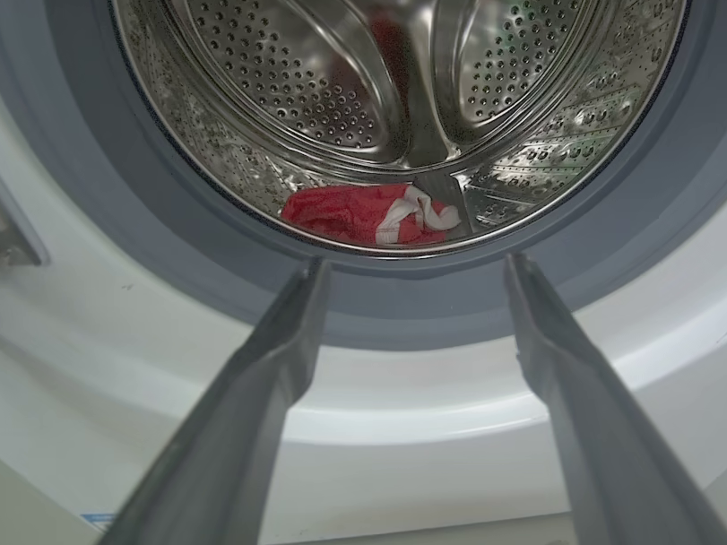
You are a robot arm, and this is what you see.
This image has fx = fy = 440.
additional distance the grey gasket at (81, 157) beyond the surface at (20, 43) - 3.2 cm
